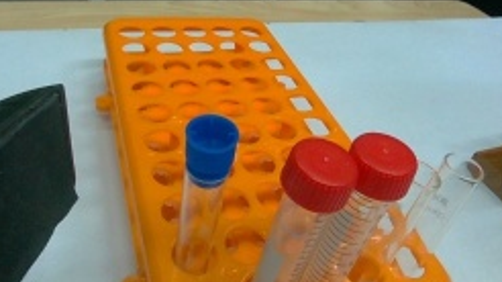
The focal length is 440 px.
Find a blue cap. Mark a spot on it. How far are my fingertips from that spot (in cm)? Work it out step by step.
Where the fingertips would meet: pixel (284, 115), depth ~ 11.4 cm
Blue cap: pixel (213, 131), depth ~ 13.8 cm
Forward = object depth - fingertip depth = 13.8 - 11.4 = 2.4 cm
Right of the fingertips ~ -2.0 cm
Down from the fingertips ~ 0.7 cm
Total distance = sqrt(forward**2 + right**2 + down**2) = sqrt(2.4**2 + (-2.0)**2 + 0.7**2) = 3.2 cm
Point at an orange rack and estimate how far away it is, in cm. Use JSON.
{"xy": [190, 68], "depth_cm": 28.8}
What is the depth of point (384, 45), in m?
0.476
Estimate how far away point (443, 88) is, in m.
0.422
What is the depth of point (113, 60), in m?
0.278
